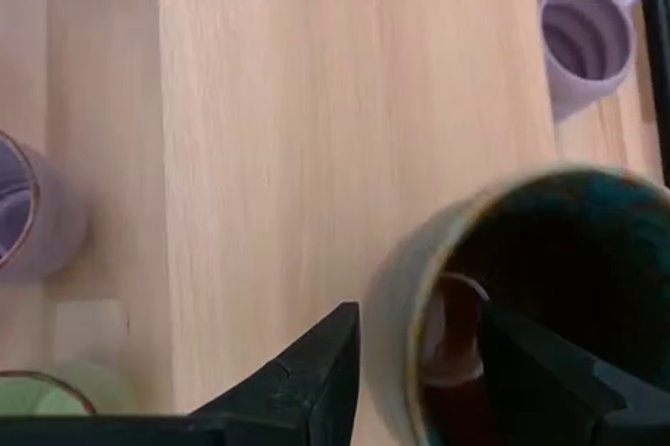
Query: Compute the left/right, up/down and forward/back components of the move to the mug at <584, 16>, in the hand frame. I need it in centimeters. Positive means right and down and forward.
Result: (13.7, -9.2, 27.4)
